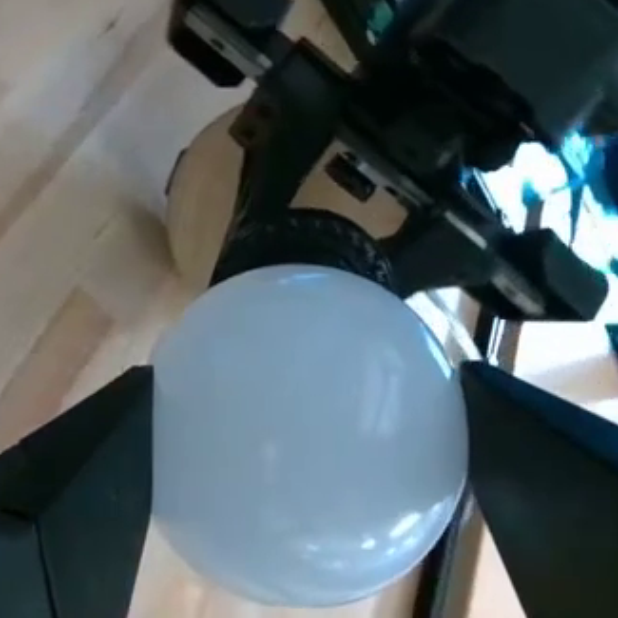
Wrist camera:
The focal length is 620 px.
I need to line up with the round white lightbulb. How far sideways (metres)? Answer: 0.003 metres to the left
Estimate the distance between the camera and the round white lightbulb. [metres] Answer: 0.090 metres
